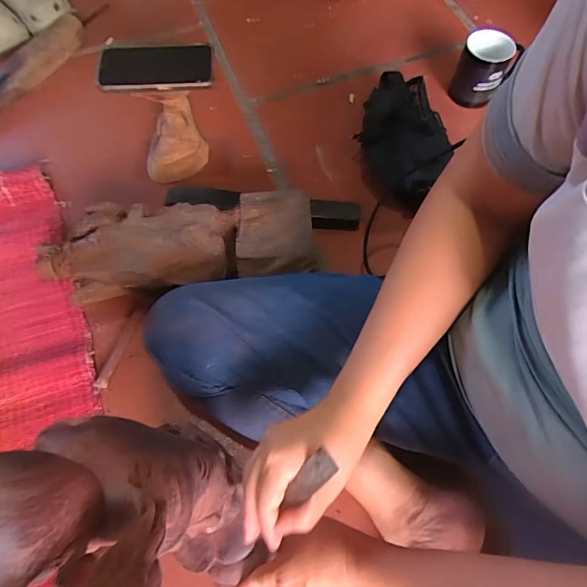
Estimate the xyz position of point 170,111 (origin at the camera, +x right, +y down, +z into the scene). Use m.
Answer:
(-0.178, -0.264, 0.601)

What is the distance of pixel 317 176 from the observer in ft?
2.276

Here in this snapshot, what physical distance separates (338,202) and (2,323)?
20.25 inches

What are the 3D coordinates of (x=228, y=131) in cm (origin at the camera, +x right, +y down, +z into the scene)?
(-11.5, -28.4, 73.0)

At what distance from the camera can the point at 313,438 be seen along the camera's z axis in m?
0.327

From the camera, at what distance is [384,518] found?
0.460 meters

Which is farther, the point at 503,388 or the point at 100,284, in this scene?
the point at 100,284

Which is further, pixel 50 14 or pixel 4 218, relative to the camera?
pixel 50 14

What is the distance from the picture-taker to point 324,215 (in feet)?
2.066

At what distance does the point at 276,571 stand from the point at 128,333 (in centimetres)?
35.3

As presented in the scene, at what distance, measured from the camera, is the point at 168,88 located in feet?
1.742

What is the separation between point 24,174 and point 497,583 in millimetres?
767

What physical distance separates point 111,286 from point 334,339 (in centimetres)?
29.8

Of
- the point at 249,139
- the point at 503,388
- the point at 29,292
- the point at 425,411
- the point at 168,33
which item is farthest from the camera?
the point at 168,33

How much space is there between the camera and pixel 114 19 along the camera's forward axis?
0.807 meters

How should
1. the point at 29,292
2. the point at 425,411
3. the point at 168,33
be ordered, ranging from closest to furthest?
the point at 425,411, the point at 29,292, the point at 168,33

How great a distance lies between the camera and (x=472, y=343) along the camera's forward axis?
32.7 cm

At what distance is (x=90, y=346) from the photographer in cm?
56.3

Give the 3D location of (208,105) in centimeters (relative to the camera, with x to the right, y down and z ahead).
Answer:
(-15.3, -33.9, 75.0)

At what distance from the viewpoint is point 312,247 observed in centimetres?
53.8

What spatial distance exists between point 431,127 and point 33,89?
687mm

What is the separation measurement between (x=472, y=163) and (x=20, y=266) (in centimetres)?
62.4

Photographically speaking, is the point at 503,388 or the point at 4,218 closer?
the point at 503,388
